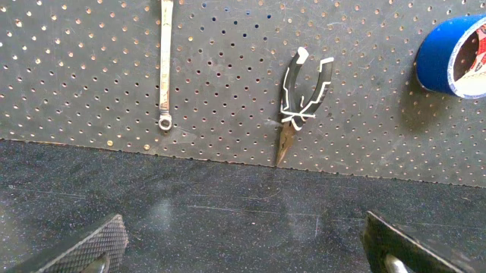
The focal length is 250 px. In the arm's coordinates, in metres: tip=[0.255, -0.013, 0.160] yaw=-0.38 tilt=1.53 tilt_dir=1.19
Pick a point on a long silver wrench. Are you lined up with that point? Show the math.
Long silver wrench: at (164, 42)
Spot straight below the gripper: below the image
Error right in the image ≈ -0.110 m
Error up in the image ≈ 0.240 m
Image right, in the arm's axes = (cos(yaw), sin(yaw)) = (cos(-0.38), sin(-0.38)) = (0.929, -0.371)
Image up, in the arm's axes = (-sin(yaw), cos(yaw)) = (0.371, 0.929)
Move = error right * image right + error up * image up = -0.110 * (0.929, -0.371) + 0.240 * (0.371, 0.929) = (-0.013, 0.264) m
Target = tip + move = (0.255, -0.013) + (-0.013, 0.264) = (0.242, 0.251) m
Distance to move = sqrt((-0.013)^2 + 0.264^2) = 0.264 m
Lined up (within 0.02 m)? 0.264 >= 0.02, so no
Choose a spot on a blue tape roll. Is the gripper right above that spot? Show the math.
Blue tape roll: at (444, 41)
Spot straight below the gripper: below the image
Error right in the image ≈ 0.220 m
Error up in the image ≈ 0.260 m
Image right, in the arm's axes = (cos(yaw), sin(yaw)) = (cos(-0.38), sin(-0.38)) = (0.929, -0.371)
Image up, in the arm's axes = (-sin(yaw), cos(yaw)) = (0.371, 0.929)
Move = error right * image right + error up * image up = 0.220 * (0.929, -0.371) + 0.260 * (0.371, 0.929) = (0.301, 0.160) m
Target = tip + move = (0.255, -0.013) + (0.301, 0.160) = (0.556, 0.147) m
Distance to move = sqrt(0.301^2 + 0.160^2) = 0.341 m
Lined up (within 0.02 m)? 0.341 >= 0.02, so no
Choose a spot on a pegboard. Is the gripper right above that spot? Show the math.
Pegboard: at (390, 130)
Spot straight below the gripper: below the image
Error right in the image ≈ 0.223 m
Error up in the image ≈ 0.273 m
Image right, in the arm's axes = (cos(yaw), sin(yaw)) = (cos(-0.38), sin(-0.38)) = (0.929, -0.371)
Image up, in the arm's axes = (-sin(yaw), cos(yaw)) = (0.371, 0.929)
Move = error right * image right + error up * image up = 0.223 * (0.929, -0.371) + 0.273 * (0.371, 0.929) = (0.308, 0.171) m
Target = tip + move = (0.255, -0.013) + (0.308, 0.171) = (0.563, 0.158) m
Distance to move = sqrt(0.308^2 + 0.171^2) = 0.352 m
Lined up (within 0.02 m)? 0.352 >= 0.02, so no
